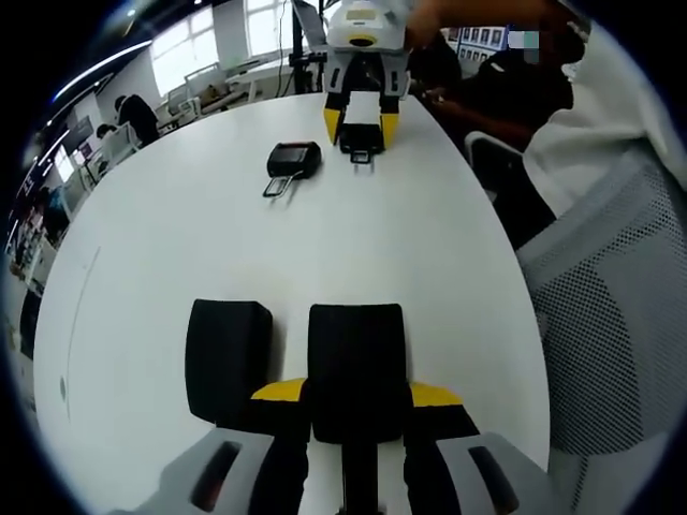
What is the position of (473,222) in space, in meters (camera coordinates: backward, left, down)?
(-0.196, -0.119, -0.050)

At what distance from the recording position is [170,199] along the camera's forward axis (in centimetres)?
21.6

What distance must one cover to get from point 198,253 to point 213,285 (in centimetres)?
4.3

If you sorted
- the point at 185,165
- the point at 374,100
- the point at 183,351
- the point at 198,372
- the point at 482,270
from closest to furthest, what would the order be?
the point at 198,372 < the point at 183,351 < the point at 482,270 < the point at 185,165 < the point at 374,100

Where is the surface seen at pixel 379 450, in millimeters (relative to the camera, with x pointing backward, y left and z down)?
(-104, -16, 104)

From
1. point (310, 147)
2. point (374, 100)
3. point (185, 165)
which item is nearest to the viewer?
point (310, 147)

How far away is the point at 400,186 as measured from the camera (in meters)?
0.218

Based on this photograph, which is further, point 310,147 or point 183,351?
point 310,147

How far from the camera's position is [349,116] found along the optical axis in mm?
328

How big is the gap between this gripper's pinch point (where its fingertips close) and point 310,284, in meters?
0.074

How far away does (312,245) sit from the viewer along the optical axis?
0.579ft

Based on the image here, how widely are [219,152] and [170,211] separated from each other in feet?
0.415

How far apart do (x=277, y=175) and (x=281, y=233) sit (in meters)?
0.079

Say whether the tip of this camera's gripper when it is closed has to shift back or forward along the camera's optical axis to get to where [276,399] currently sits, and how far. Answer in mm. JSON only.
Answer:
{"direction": "back", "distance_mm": 35}

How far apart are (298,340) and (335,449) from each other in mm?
73

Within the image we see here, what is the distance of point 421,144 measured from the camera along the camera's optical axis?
0.274 meters

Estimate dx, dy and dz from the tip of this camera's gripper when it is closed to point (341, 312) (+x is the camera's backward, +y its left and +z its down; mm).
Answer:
(-6, 9, -37)

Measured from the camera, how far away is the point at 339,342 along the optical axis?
0.115m

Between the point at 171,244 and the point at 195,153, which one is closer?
the point at 171,244

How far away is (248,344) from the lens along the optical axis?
112mm

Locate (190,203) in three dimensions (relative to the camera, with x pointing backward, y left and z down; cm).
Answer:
(-20.7, 18.7, -8.2)

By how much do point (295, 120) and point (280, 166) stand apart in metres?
0.185

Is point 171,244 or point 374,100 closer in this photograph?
point 171,244

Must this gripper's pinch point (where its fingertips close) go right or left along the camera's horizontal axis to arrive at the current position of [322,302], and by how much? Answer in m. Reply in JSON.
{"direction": "left", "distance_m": 0.023}

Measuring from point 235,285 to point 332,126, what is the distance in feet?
0.700

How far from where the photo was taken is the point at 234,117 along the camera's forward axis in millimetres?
360

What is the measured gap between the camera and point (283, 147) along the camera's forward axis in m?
0.216
